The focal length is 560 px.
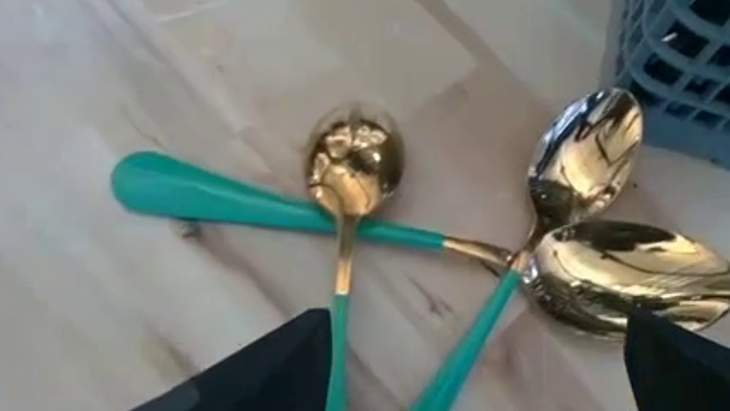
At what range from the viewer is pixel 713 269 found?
165mm

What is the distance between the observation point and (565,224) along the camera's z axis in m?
0.183

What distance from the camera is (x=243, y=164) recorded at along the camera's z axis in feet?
0.670

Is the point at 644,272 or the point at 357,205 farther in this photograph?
the point at 357,205

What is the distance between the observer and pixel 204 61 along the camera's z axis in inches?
8.75

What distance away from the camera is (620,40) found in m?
0.218

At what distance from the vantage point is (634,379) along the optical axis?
9.6 cm

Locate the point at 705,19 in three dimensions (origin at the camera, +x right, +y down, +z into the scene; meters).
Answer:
(0.101, -0.056, 0.159)

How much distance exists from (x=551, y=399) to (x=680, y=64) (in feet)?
0.380

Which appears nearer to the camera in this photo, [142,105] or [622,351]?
[622,351]

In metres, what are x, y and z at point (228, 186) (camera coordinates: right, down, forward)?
(-0.045, -0.006, 0.194)

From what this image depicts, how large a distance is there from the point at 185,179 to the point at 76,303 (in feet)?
0.165

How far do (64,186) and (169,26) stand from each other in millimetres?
73

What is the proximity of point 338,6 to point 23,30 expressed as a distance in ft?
0.382

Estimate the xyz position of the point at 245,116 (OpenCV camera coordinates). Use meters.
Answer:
(-0.043, -0.032, 0.212)

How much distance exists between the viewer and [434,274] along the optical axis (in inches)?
7.38

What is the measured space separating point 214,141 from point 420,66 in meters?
0.084

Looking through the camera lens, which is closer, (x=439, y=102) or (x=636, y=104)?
(x=636, y=104)

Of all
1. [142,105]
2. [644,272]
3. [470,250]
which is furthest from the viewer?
[142,105]

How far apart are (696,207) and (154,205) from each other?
0.195 meters

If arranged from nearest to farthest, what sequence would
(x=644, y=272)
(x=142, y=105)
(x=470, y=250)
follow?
1. (x=644, y=272)
2. (x=470, y=250)
3. (x=142, y=105)

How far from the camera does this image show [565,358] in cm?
17.6

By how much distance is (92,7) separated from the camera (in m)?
0.231
